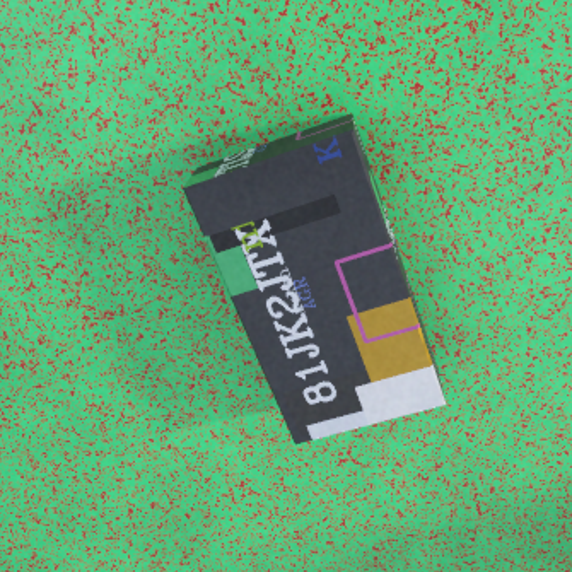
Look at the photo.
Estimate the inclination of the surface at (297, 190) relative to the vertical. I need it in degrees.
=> 90 degrees
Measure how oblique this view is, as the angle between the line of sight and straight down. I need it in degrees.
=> 25 degrees
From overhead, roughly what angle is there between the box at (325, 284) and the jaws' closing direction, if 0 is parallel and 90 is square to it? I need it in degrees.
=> 70 degrees
